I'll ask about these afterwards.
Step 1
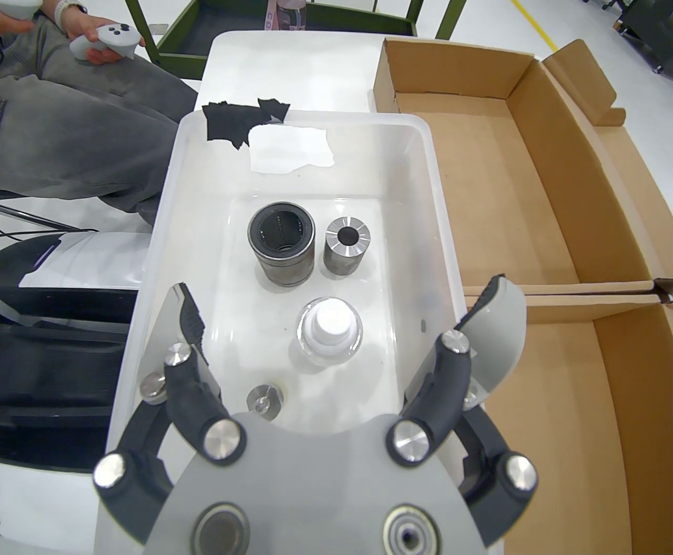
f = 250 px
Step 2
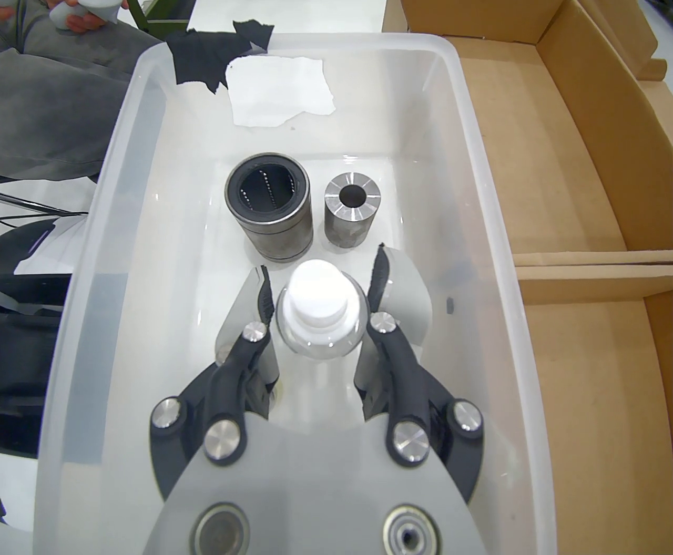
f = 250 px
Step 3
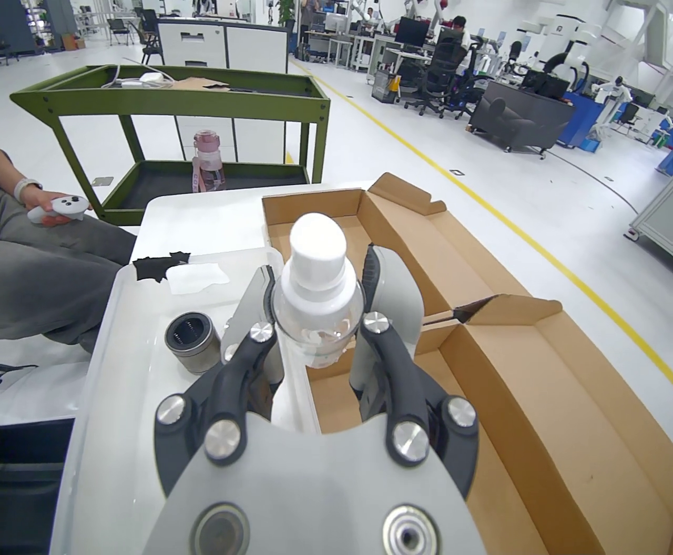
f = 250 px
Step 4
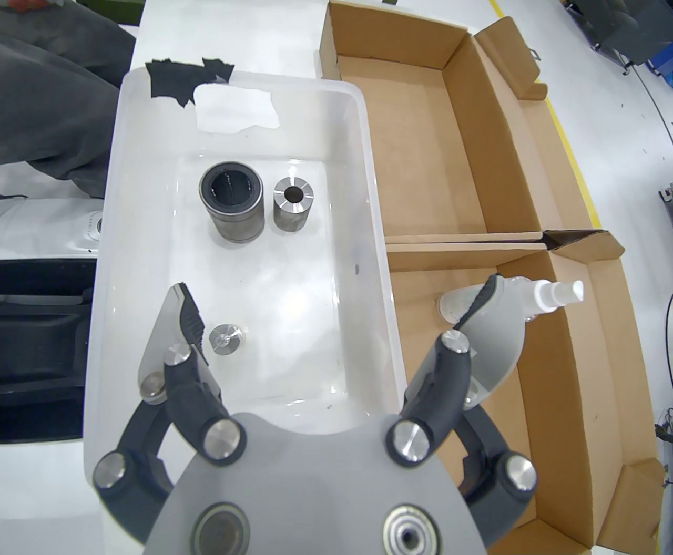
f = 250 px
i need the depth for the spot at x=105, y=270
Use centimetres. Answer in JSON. {"result_cm": 15.3}
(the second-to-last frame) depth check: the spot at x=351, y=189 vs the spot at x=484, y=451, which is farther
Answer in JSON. {"result": "spot at x=351, y=189"}
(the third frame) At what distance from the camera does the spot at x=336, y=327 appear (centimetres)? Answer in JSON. {"result_cm": 9.5}
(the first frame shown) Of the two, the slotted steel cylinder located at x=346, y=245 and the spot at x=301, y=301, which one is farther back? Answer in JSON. {"result": "spot at x=301, y=301"}
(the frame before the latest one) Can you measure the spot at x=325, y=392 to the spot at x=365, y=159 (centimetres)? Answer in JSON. {"result_cm": 229.3}
